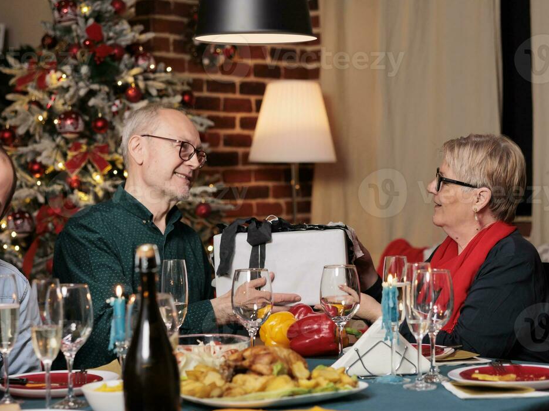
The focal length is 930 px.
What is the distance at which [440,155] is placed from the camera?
2849 millimetres

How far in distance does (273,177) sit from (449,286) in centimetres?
352

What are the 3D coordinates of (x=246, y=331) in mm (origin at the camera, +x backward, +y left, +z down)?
(-2726, 81, 369)

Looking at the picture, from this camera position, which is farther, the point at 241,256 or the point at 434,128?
the point at 434,128

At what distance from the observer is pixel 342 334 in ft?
7.40

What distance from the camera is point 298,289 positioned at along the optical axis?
2.66 metres

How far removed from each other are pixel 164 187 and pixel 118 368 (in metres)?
1.02

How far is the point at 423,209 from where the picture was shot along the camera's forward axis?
4.91 meters

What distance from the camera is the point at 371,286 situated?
277 centimetres

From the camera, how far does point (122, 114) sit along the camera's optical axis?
4.47 m

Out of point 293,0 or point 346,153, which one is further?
point 346,153

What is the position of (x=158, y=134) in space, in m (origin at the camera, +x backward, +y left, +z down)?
(-2.99, 0.37, -0.23)

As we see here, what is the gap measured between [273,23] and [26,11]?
12.4 feet

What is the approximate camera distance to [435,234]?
4850 millimetres

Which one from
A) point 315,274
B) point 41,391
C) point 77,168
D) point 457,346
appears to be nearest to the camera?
point 41,391

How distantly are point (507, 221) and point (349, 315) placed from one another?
36.8 inches

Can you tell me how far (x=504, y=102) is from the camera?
478cm

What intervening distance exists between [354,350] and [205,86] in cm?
320

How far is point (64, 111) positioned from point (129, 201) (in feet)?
5.56

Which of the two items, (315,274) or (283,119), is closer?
(315,274)

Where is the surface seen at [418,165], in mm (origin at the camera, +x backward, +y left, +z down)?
(-4926, -761, -210)

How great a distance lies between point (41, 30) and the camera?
18.9 ft

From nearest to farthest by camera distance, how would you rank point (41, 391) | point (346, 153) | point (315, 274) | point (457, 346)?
point (41, 391), point (457, 346), point (315, 274), point (346, 153)
